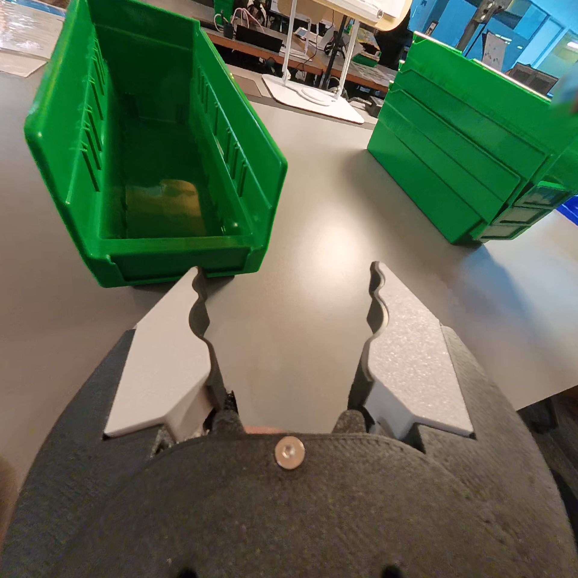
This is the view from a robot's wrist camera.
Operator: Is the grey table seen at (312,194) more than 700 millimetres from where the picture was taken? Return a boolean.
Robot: False
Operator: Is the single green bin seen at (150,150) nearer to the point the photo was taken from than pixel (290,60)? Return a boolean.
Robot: True
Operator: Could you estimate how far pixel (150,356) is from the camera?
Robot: 7.6 centimetres
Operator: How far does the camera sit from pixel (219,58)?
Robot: 20.5 centimetres
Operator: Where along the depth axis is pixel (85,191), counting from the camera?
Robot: 12.9 centimetres
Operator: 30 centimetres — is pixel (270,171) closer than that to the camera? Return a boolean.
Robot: True
